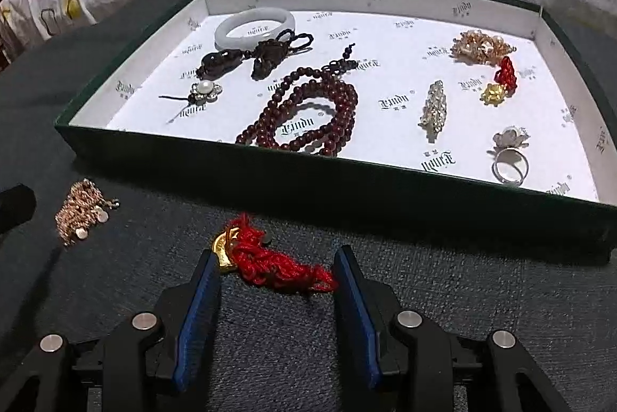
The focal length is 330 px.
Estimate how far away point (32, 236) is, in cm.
16.4
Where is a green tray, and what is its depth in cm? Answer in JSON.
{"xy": [380, 193], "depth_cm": 11.9}
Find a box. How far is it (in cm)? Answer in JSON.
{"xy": [326, 193], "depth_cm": 13.1}
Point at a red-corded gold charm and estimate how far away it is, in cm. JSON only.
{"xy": [268, 260], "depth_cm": 12.5}
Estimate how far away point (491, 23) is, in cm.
21.5
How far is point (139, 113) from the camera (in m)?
0.216
